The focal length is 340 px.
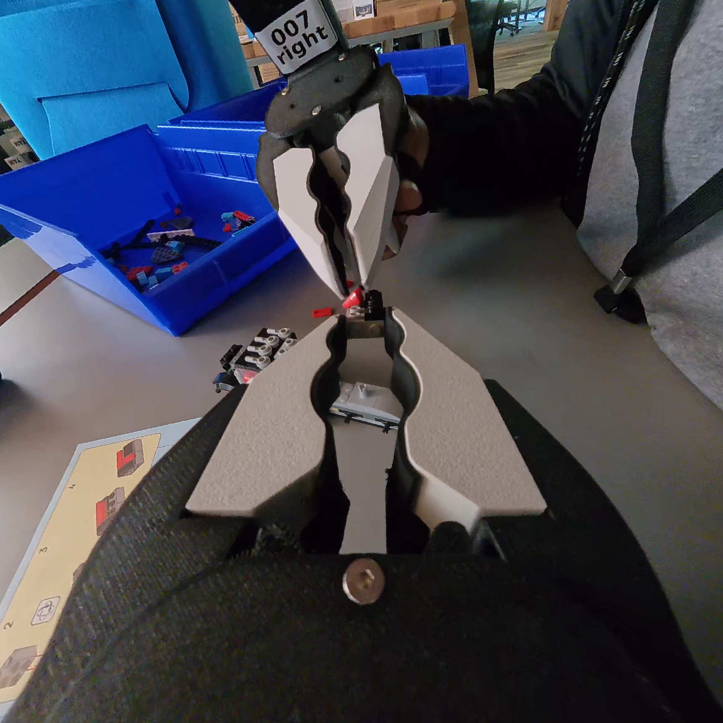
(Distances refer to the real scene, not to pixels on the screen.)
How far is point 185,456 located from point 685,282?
0.788 ft

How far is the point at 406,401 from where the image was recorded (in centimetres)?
10.3

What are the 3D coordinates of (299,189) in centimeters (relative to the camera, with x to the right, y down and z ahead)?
(-3.2, -9.1, 17.6)

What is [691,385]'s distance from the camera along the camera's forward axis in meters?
0.195

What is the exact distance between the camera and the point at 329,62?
0.199 metres

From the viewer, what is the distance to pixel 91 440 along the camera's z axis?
0.764 feet

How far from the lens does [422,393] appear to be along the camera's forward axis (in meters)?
0.091

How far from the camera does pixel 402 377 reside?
0.103 m

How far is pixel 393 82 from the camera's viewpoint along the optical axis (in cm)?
17.5

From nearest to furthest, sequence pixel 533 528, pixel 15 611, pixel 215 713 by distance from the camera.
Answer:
pixel 215 713 → pixel 533 528 → pixel 15 611

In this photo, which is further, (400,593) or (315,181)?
(315,181)

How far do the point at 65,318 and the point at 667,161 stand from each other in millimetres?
491

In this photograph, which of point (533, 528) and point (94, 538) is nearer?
point (533, 528)

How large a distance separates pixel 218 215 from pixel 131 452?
0.355 metres

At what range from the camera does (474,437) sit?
0.079 m

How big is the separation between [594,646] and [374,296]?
0.406ft

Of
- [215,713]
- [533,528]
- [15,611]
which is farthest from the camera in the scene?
[15,611]

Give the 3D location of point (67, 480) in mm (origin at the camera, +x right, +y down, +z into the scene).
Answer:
(-182, 73, 214)

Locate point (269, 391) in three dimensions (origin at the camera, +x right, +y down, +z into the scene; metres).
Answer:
(-0.025, 0.008, 0.092)

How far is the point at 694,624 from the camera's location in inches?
5.14

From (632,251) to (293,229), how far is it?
0.636ft

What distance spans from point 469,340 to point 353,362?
8.5 cm

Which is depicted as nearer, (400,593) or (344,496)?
(400,593)
